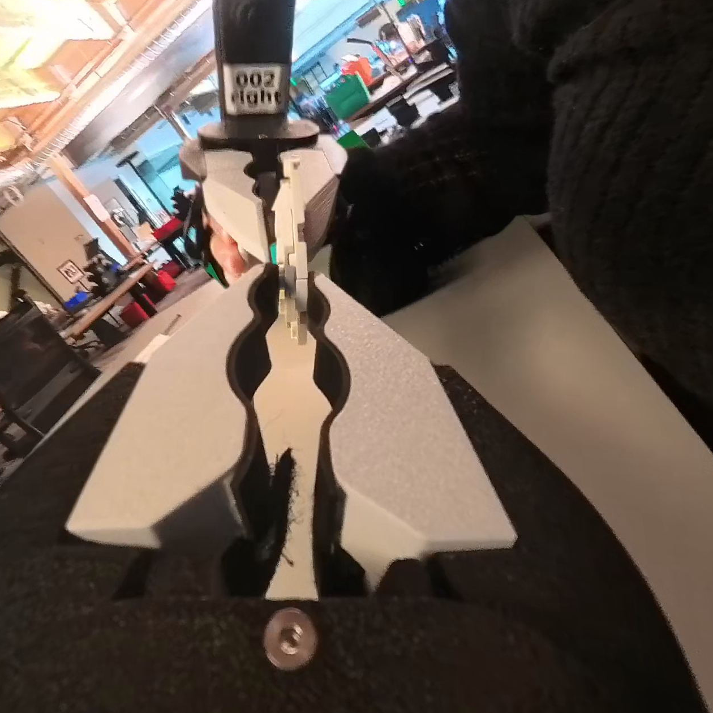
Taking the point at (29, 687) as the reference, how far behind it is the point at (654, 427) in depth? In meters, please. That's about 0.154 m.
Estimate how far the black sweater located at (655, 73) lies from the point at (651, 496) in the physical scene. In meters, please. About 0.141 m, straight-line.
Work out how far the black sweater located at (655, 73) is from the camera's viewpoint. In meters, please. Depth: 0.158 m.
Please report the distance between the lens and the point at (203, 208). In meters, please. I'd estimate 0.223 m.
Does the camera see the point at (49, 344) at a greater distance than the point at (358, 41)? No
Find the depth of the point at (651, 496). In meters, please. Estimated at 0.180 m.
